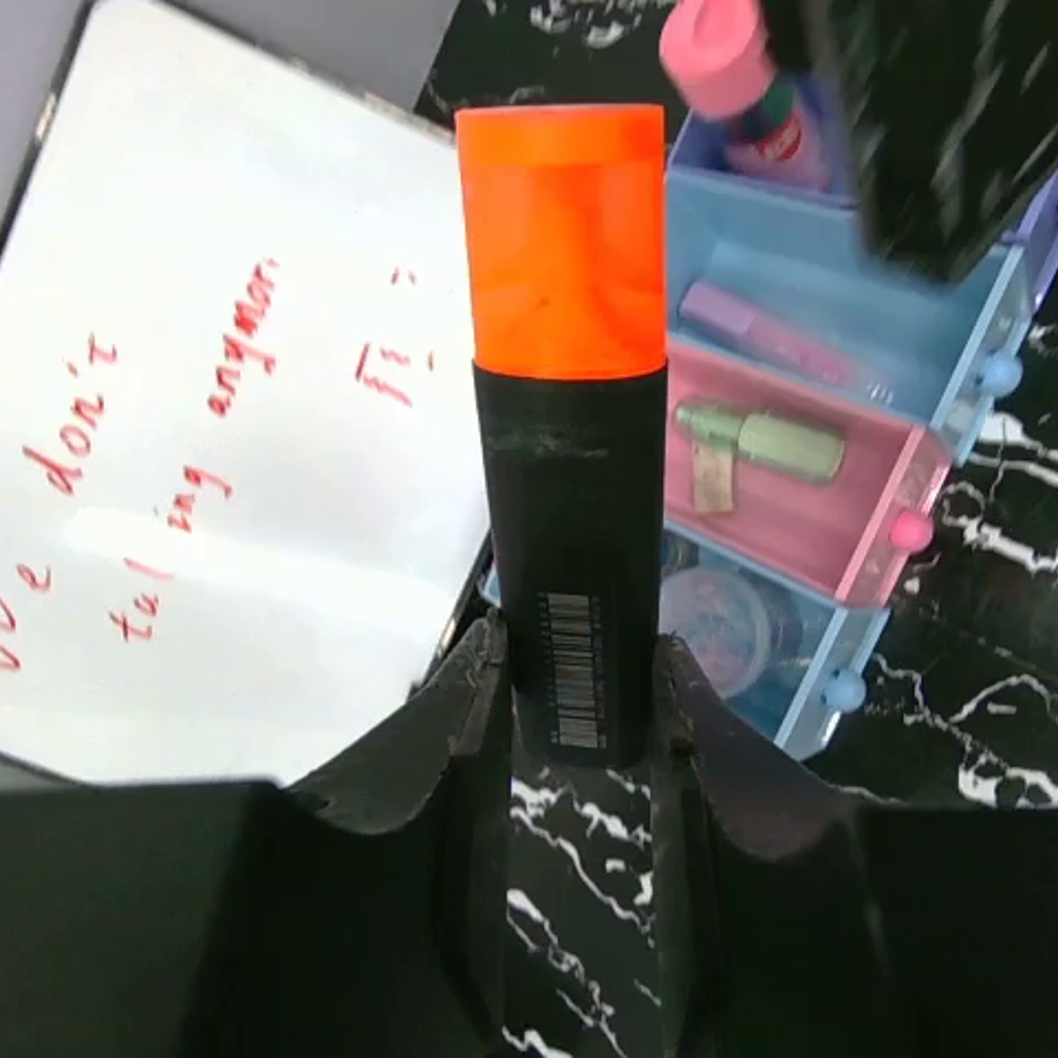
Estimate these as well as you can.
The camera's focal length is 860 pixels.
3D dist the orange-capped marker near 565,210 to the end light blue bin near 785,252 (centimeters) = 36
